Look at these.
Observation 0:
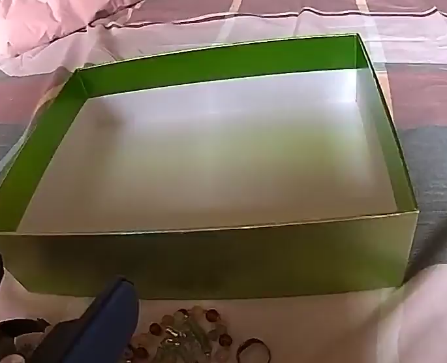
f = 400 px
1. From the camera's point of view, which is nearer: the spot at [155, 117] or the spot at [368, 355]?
Closer: the spot at [368, 355]
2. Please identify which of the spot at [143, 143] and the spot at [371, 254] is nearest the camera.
Should be the spot at [371, 254].
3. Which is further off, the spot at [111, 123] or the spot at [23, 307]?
It's the spot at [111, 123].
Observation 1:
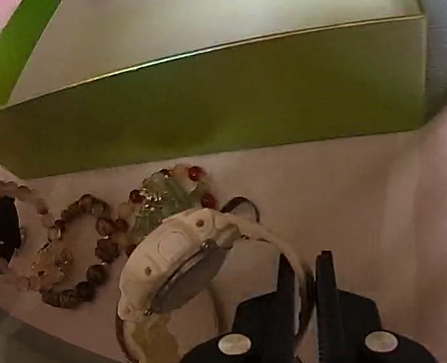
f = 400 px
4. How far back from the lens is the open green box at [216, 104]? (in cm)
The depth is 18.0 cm.
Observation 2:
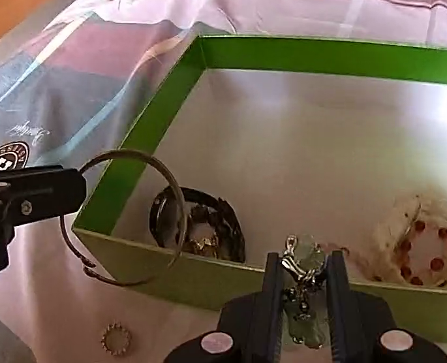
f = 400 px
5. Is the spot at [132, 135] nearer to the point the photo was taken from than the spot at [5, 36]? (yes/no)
Yes
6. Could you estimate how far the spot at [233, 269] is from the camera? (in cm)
That's 18.6 cm.
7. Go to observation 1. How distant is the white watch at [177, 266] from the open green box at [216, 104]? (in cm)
Around 8.4 cm.
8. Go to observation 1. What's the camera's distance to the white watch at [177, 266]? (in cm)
Looks like 12.3 cm.
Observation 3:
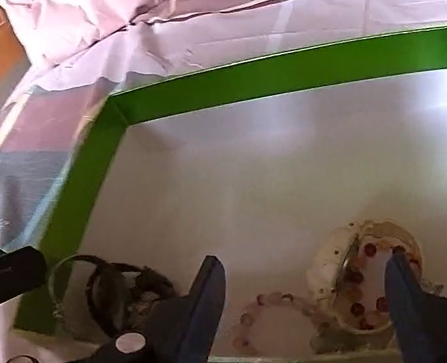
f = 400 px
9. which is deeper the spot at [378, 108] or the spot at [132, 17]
The spot at [132, 17] sits farther back.
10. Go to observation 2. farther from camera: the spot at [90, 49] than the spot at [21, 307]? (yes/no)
Yes
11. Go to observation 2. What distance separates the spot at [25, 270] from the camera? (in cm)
Approximately 29.6 cm.
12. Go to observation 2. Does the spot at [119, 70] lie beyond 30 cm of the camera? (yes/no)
Yes
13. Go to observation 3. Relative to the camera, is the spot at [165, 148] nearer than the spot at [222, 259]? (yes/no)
No
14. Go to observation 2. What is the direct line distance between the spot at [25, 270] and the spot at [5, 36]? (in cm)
Just about 49.9 cm.
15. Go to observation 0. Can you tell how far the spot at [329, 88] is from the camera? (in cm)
It's roughly 35.8 cm from the lens.
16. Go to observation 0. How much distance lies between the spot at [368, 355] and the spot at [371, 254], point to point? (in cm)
About 6.0 cm apart.
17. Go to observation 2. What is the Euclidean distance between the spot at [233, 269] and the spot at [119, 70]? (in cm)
That's roughly 35.7 cm.
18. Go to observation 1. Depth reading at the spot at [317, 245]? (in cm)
Somewhere near 17.4 cm.
